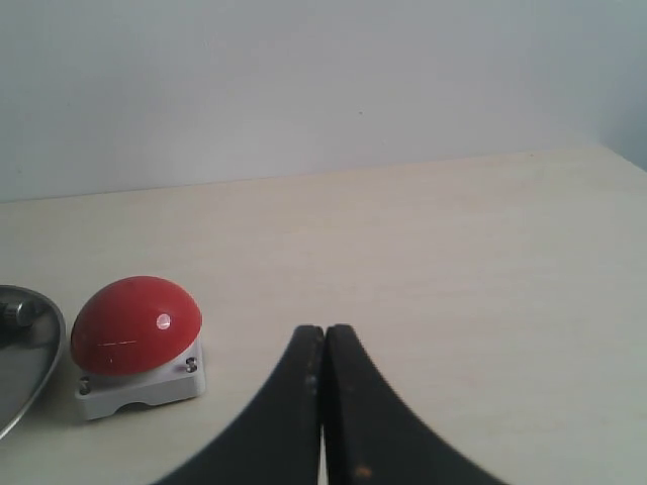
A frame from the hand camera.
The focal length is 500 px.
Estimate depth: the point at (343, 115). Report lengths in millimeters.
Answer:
698 mm
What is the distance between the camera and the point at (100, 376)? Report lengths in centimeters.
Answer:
35.8 cm
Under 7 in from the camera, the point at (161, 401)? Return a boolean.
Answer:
false
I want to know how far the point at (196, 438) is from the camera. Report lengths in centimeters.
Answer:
35.1 cm
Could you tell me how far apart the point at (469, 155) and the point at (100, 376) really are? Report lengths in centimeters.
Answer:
58.3 cm
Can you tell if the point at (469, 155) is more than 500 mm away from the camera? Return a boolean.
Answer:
true
